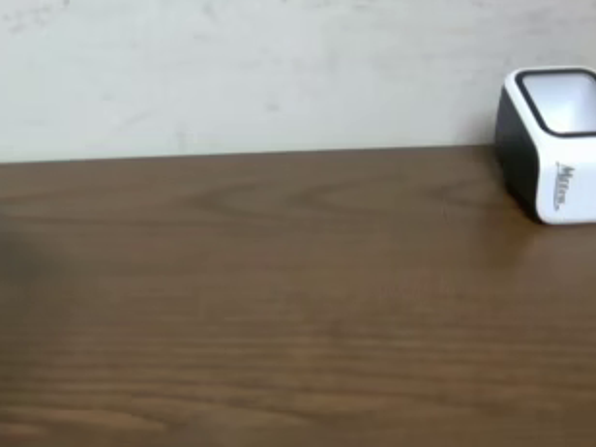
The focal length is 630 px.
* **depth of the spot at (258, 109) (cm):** 60.3
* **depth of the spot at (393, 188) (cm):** 55.2
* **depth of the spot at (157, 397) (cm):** 33.0
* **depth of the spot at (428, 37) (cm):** 58.5
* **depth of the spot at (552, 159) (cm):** 47.0
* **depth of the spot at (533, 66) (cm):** 60.5
